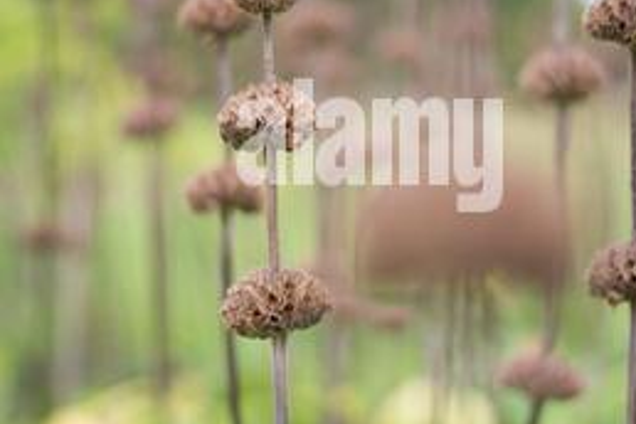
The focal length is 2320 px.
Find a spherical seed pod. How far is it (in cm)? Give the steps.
Location: (274, 304)
Opposite edges: (223, 314), (326, 294)
Span in pixels = sqrt((326 - 223)^2 + (314 - 294)^2) = 105 px
Physical span: about 4.0 cm
Depth = focal length * physical span / span in pixels = 2320 * 4.0 / 105 = 88.4 cm
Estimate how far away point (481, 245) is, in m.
0.796
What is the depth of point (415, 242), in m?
0.818
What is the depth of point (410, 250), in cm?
81.6
